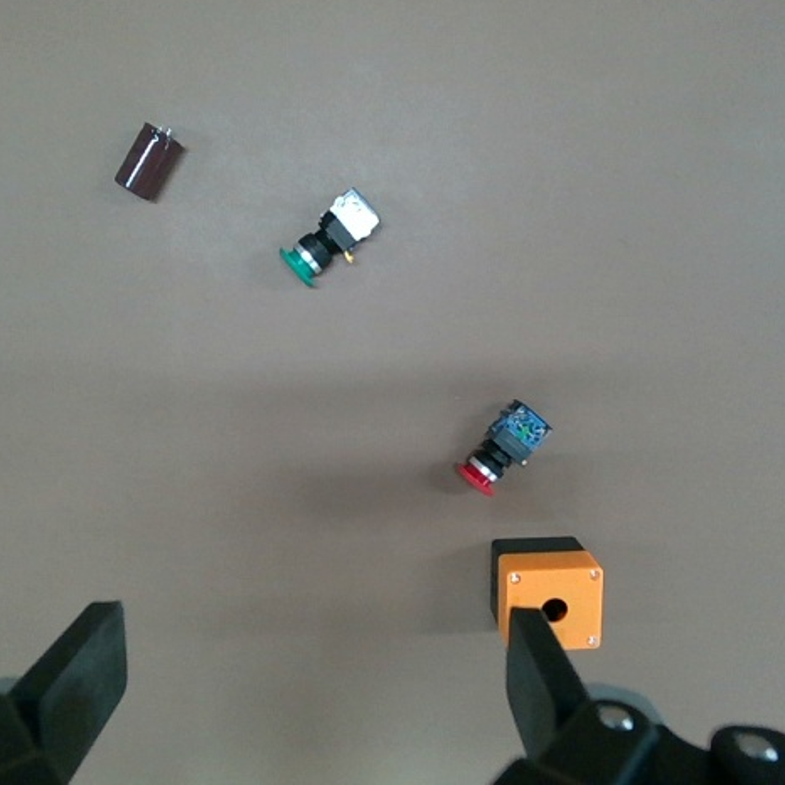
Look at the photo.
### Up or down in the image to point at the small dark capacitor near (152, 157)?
up

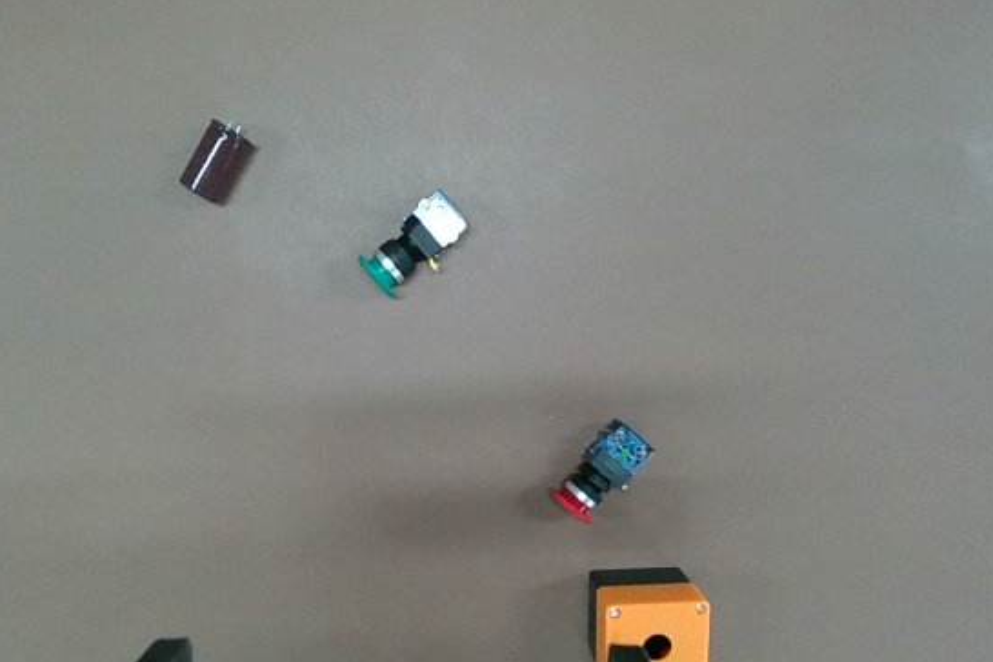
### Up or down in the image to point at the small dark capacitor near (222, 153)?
up

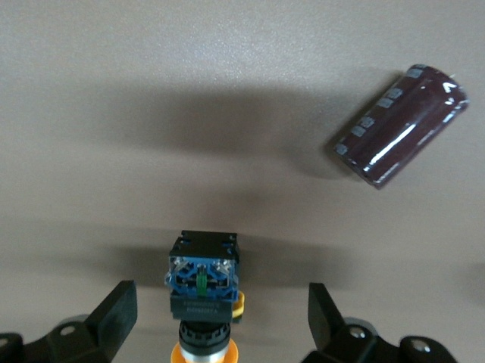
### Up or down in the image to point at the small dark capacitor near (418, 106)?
up

